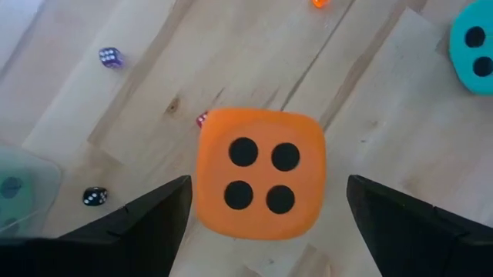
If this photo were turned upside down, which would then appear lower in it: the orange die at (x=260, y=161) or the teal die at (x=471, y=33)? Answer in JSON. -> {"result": "the teal die"}
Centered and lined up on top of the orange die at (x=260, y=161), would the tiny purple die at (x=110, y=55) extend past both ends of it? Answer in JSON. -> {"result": "no"}
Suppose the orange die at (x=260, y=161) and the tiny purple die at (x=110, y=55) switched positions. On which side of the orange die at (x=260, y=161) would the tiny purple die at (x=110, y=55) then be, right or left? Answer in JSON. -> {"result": "right"}
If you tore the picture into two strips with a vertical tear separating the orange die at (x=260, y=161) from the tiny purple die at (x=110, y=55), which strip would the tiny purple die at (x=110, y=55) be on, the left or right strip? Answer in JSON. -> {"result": "left"}
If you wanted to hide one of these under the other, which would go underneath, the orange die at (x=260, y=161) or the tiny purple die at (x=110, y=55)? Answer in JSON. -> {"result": "the tiny purple die"}
